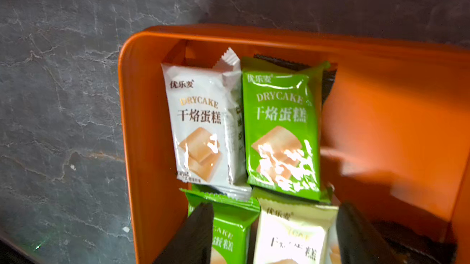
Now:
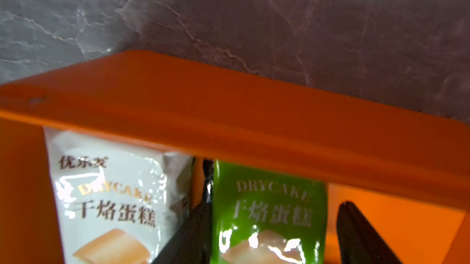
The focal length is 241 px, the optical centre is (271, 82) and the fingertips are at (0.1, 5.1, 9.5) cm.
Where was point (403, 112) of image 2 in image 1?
[395, 40]
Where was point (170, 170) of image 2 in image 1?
[226, 84]
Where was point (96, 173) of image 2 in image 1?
[188, 91]
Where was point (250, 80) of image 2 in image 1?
[275, 30]
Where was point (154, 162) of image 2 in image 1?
[218, 80]
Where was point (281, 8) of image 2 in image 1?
out of view
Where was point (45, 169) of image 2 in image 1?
[163, 94]
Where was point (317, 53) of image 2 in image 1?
[322, 6]
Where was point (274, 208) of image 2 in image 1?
[281, 110]
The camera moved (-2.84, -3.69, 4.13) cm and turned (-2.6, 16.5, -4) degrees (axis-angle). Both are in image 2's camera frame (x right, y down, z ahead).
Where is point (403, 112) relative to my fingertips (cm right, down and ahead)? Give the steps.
In image 1: (395, 40)
Lens distortion: small
Without the rotation = (395, 40) rotated by (2.6, -16.5, 4) degrees = (320, 39)
Shift in x = 320 - 403 = -83 px
Pixels from centre = 320 - 271 = 49 px
Depth = (focal length * move right - pixels from centre * move ahead) / shift = (241 * (-2.84) - 49 * 4.13) / (-83) = (-684.44 - 202.37) / (-83) = -886.81 / (-83) = 10.7 cm
Right of the camera = (x - centre x) * depth / focal length = (403 - 271) * 10.7 / 241 = 5.9 cm
Down from the camera = (y - centre y) * depth / focal length = (112 - 82) * 10.7 / 241 = 1.3 cm
From the fingertips = (right, down, depth) - fingertips = (5.9, 1.3, 10.7) - (0.1, 5.1, 9.5) = (5.8, -3.8, 1.2) cm
If I closed now, would that point be between the fingertips? no
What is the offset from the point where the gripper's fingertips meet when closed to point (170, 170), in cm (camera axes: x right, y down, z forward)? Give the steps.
In image 1: (226, 84)
Lens distortion: small
Without the rotation = (226, 84) rotated by (2.6, -16.5, 4) degrees = (148, 67)
Shift in y = 67 - 170 = -103 px
Pixels from centre = 67 - 82 = -15 px
Depth = (focal length * move down - pixels from centre * move ahead) / shift = (241 * (-3.69) - (-15) * 4.13) / (-103) = (-889.29 - (-61.95)) / (-103) = -827.34 / (-103) = 8.0 cm
Right of the camera: about -3.4 cm
Down from the camera: about 2.7 cm
From the fingertips = (right, down, depth) - fingertips = (-3.4, 2.7, 8.0) - (0.1, 5.1, 9.5) = (-3.5, -2.4, -1.5) cm
If I closed now, would that point be between the fingertips? no
